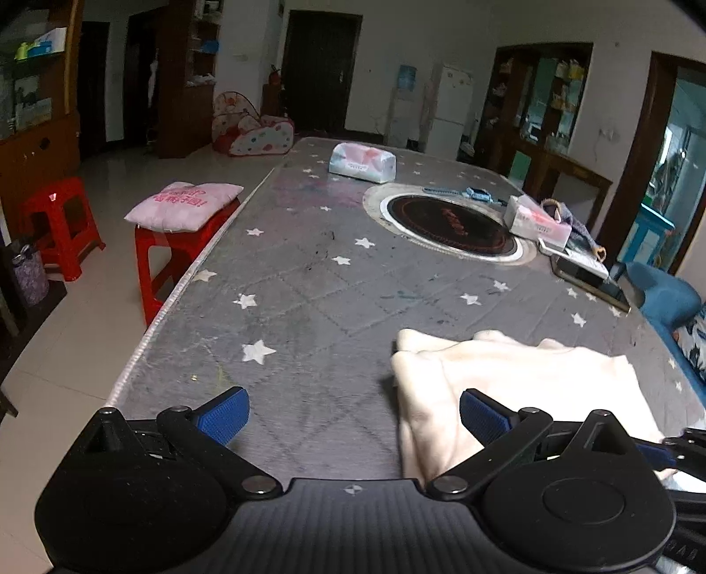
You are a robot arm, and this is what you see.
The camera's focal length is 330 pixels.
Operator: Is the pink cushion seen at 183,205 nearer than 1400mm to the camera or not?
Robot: yes
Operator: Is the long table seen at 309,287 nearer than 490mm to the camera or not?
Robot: yes
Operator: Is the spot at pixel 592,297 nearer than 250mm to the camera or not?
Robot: no
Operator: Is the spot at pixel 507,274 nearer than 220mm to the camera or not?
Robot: no
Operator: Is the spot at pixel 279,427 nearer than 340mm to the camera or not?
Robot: yes
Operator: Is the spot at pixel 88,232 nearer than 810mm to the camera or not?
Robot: no
